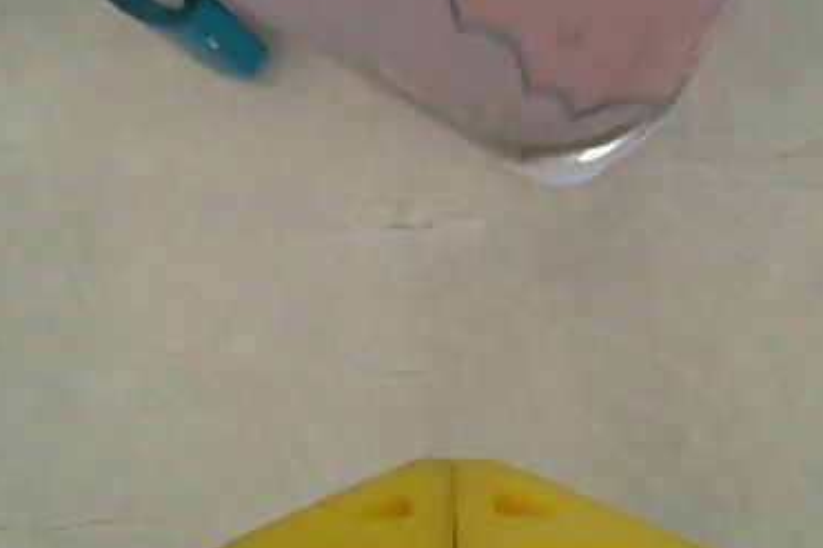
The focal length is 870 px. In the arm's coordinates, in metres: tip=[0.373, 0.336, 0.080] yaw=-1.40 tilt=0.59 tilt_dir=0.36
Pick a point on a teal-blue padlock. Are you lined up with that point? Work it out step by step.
Teal-blue padlock: at (202, 27)
Going straight down, the gripper lands at: (498, 412)
Error right in the image ≈ -0.045 m
Error up in the image ≈ 0.066 m
Image right, in the arm's axes = (cos(yaw), sin(yaw)) = (cos(-1.40), sin(-1.40)) = (0.170, -0.985)
Image up, in the arm's axes = (-sin(yaw), cos(yaw)) = (0.985, 0.170)
Move = error right * image right + error up * image up = -0.045 * (0.170, -0.985) + 0.066 * (0.985, 0.170) = (0.057, 0.056) m
New position = tip + move = (0.373, 0.336) + (0.057, 0.056) = (0.430, 0.392) m
Distance to move = sqrt(0.057^2 + 0.056^2) = 0.080 m
Lined up (within 0.02 m)? 0.080 >= 0.02, so no
